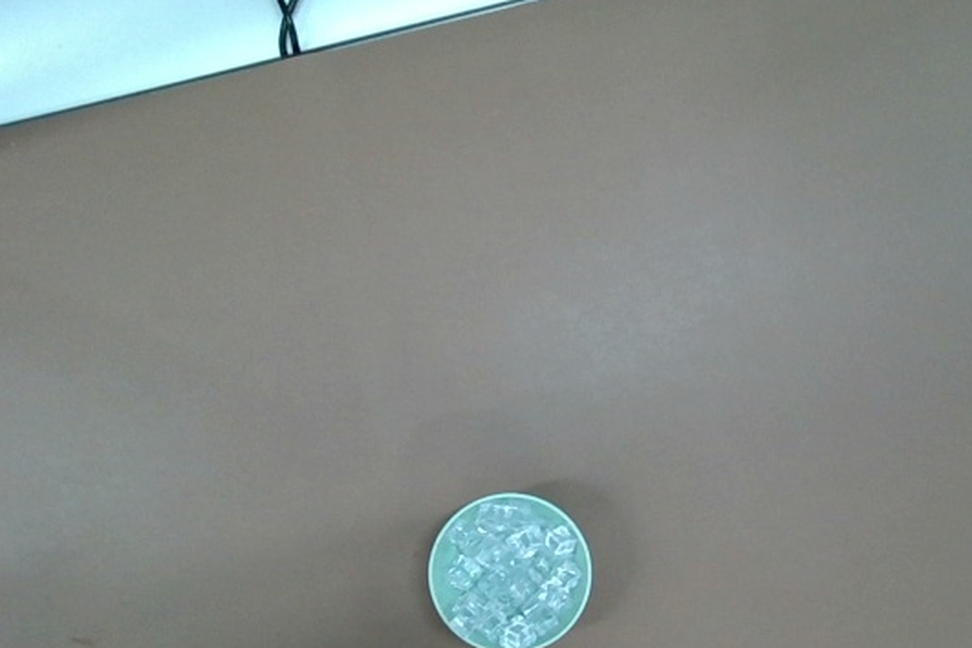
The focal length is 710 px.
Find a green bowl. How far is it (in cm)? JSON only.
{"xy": [443, 594], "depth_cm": 59.9}
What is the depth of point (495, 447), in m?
0.63
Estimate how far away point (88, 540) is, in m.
0.62
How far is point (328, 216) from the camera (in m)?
0.62
